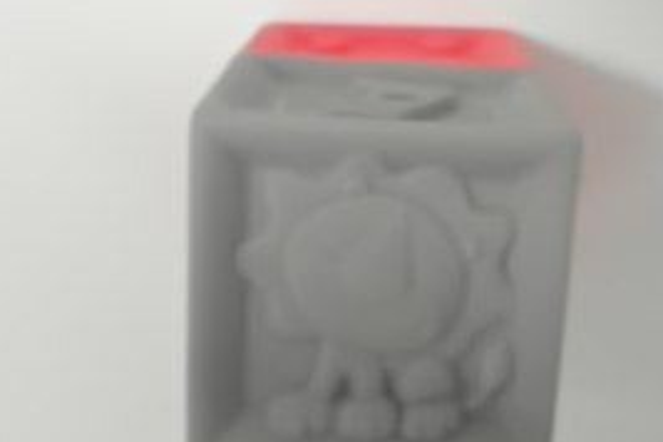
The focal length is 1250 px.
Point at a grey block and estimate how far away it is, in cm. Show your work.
Pixel: (383, 202)
Edge pixels: (193, 253), (568, 271)
Apparent size = sqrt((568 - 193)^2 + (271 - 253)^2) = 375 px
Actual size: about 5.3 cm
Distance from the camera = focal length * actual size / apparent size = 1250 * 5.3 / 375 = 17.7 cm
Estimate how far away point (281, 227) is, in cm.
17.7
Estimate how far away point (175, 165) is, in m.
0.282
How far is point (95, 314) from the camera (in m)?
0.291
